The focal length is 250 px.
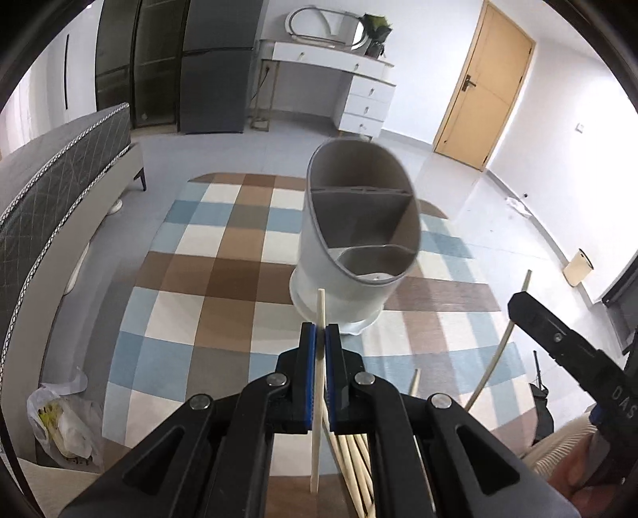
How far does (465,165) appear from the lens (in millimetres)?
2341

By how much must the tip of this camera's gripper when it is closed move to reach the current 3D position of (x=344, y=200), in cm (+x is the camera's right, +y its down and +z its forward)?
(2.2, -9.6, 7.3)

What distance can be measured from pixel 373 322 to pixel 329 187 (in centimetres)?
17.3

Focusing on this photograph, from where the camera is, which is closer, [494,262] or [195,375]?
[195,375]

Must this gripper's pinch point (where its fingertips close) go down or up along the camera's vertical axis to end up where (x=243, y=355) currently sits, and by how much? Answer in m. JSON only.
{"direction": "down", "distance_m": 0.051}

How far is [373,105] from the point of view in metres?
1.47

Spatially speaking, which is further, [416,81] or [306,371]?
[416,81]

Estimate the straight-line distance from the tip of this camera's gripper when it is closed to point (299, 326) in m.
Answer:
0.14

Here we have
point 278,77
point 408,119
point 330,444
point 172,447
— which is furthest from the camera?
point 408,119

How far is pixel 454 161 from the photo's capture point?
2289 millimetres

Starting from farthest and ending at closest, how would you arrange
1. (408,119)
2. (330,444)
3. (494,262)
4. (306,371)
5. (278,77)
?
(408,119), (278,77), (494,262), (330,444), (306,371)

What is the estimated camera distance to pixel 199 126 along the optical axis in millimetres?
1343

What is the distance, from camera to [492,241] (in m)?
1.24

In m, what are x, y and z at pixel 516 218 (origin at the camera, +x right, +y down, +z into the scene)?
(1.869, -0.498, 1.719)

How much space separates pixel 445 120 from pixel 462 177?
664 mm

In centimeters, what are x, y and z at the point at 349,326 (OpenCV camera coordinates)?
(3.3, 5.8, 25.6)

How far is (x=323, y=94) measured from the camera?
1740 millimetres

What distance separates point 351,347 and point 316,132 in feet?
6.17

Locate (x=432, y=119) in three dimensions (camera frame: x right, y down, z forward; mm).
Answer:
(1173, -1559, 1965)

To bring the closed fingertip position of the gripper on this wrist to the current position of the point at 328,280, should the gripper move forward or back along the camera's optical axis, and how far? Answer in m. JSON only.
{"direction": "forward", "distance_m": 0.073}

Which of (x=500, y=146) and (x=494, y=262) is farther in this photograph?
(x=500, y=146)

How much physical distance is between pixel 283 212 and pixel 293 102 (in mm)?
1962

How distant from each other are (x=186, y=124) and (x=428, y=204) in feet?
5.42

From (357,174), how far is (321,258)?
0.10 m

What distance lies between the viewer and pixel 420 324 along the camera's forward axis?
0.994 ft

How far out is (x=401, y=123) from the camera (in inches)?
79.08

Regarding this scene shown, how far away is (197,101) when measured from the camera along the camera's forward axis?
46.92 inches
